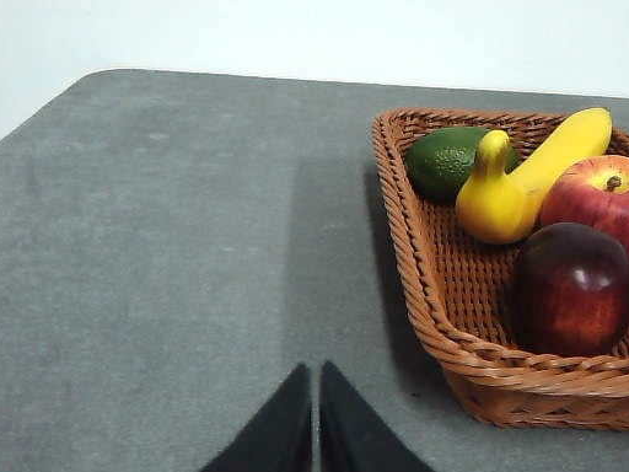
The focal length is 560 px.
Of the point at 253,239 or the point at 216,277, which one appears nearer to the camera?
the point at 216,277

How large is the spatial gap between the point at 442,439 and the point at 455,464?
0.013m

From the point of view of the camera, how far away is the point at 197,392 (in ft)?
0.877

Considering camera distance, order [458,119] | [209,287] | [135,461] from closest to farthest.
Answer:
[135,461]
[209,287]
[458,119]

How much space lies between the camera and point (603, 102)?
0.699 meters

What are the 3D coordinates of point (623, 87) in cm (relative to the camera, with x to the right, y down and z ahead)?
(39.5, -19.0, 72.0)

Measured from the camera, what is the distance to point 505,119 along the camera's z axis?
1.451ft

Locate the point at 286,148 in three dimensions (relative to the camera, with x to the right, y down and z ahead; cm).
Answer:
(-2.6, -8.2, 52.4)

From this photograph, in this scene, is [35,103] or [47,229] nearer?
[47,229]

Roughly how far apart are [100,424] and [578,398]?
8.15 inches

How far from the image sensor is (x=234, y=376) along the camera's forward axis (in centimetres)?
27.7

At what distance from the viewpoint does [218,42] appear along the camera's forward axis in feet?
2.235

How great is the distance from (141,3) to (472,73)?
1.336ft

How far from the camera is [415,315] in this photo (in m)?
0.235

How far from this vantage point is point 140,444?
241 mm

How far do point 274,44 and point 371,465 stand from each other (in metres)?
0.662

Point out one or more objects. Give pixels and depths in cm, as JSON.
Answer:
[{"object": "red apple", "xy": [613, 202], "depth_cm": 30.8}, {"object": "brown wicker basket", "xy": [492, 374], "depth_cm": 21.3}, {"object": "green avocado", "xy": [445, 159], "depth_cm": 40.1}, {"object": "dark maroon plum", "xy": [574, 288], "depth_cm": 26.0}, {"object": "yellow banana", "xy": [528, 176], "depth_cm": 35.9}]

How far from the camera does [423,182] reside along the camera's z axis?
41.7 cm
